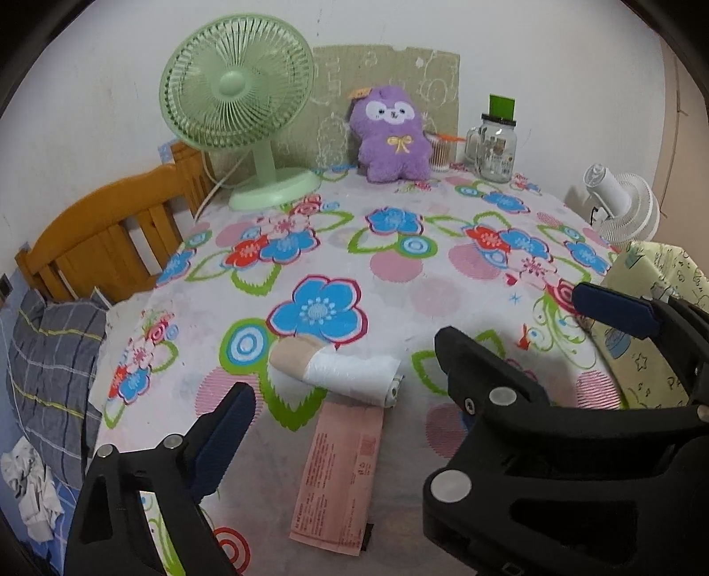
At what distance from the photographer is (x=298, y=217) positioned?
36.7cm

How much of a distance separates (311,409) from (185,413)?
102mm

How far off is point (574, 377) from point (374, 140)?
17.89 inches

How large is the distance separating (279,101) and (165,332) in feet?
1.04

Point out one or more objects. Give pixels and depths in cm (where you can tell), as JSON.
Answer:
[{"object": "glass jar mug", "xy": [494, 149]}, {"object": "grey pillow", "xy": [49, 363]}, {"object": "pink packet", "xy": [341, 476], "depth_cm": 13.1}, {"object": "wooden headboard", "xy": [111, 235]}, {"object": "purple plush toy", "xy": [392, 138], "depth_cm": 40.5}, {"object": "green desk fan", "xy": [239, 107], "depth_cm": 25.4}]

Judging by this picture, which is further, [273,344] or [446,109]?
[446,109]

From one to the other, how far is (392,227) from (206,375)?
26.7 cm

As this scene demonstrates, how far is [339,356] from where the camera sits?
18.3 cm

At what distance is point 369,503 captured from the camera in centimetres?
12.2

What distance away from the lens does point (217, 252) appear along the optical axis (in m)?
0.32

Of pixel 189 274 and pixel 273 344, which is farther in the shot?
pixel 189 274

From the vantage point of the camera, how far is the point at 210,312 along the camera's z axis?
0.793 feet

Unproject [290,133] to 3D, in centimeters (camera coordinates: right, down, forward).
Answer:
(-14.0, -37.1, 47.6)

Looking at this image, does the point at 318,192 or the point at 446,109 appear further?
the point at 446,109

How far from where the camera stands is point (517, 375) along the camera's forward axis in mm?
64

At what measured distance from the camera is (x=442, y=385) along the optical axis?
17.8 cm

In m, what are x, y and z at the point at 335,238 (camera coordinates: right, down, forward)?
(-0.026, -0.085, 0.318)

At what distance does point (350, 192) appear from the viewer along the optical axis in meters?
0.42
